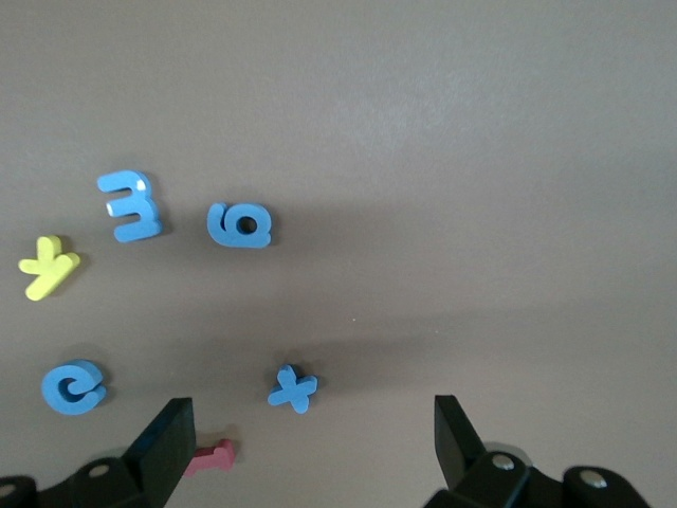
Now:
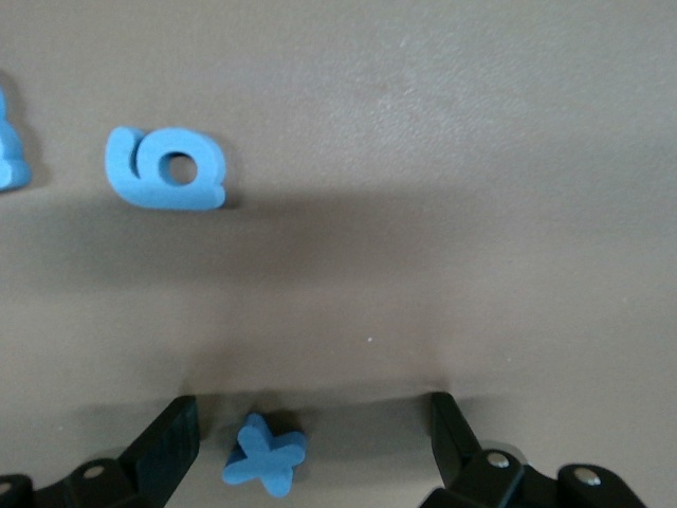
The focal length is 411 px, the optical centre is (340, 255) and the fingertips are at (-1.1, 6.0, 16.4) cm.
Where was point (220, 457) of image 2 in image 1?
[266, 389]
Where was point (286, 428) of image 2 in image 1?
[304, 373]
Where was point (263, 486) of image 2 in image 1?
[292, 406]
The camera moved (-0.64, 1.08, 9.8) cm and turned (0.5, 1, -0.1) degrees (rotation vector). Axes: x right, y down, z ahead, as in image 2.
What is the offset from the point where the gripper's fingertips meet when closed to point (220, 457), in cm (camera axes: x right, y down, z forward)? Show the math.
Match in image 1: (266, 389)
Lens distortion: small
Without the rotation = (266, 389) rotated by (-0.5, -1, 0.1) degrees = (258, 393)
Shift in y = 393 − 457 = -64 px
Pixels from centre = 393 − 255 = 138 px
Depth = (focal length × move down − pixels from centre × move ahead) ÷ shift = (411 × 1.08 − 138 × 9.8) ÷ (-64) = (443.88 − 1352.4) ÷ (-64) = -908.52 ÷ (-64) = 14.2 cm
Right of the camera = (x − centre x) × depth ÷ focal length = (220 − 340) × 14.2 ÷ 411 = -4.1 cm
Down from the camera = (y − centre y) × depth ÷ focal length = (457 − 255) × 14.2 ÷ 411 = 7.0 cm
Offset = (right, down, depth) − fingertips = (-4.1, 7.0, 14.2) − (-1.1, 6.0, 16.4) = (-3.0, 1.0, -2.2) cm
Between the fingers? maybe
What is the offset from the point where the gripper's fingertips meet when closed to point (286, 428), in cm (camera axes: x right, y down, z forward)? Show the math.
Match in image 1: (304, 373)
Lens distortion: small
Without the rotation = (304, 373) rotated by (-0.5, -1, 0.1) degrees = (296, 377)
Shift in y = 377 − 428 = -51 px
Pixels from centre = 377 − 255 = 122 px
Depth = (focal length × move down − pixels from centre × move ahead) ÷ shift = (411 × 1.08 − 122 × 9.8) ÷ (-51) = (443.88 − 1195.6) ÷ (-51) = -751.72 ÷ (-51) = 14.7 cm
Right of the camera = (x − centre x) × depth ÷ focal length = (286 − 340) × 14.7 ÷ 411 = -1.9 cm
Down from the camera = (y − centre y) × depth ÷ focal length = (428 − 255) × 14.7 ÷ 411 = 6.2 cm
Offset = (right, down, depth) − fingertips = (-1.9, 6.2, 14.7) − (-1.1, 6.0, 16.4) = (-0.8, 0.2, -1.7) cm
Between the fingers? yes
